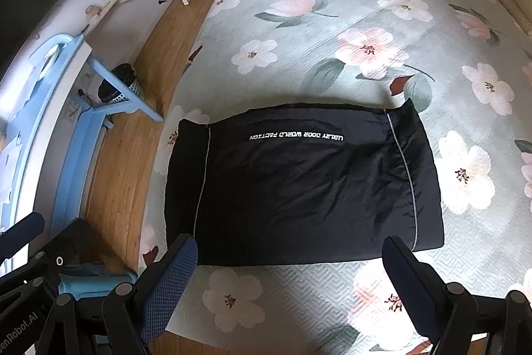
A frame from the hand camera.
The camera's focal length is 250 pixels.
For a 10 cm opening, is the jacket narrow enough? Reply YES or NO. NO.
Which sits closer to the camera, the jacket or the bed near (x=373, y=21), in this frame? The jacket.
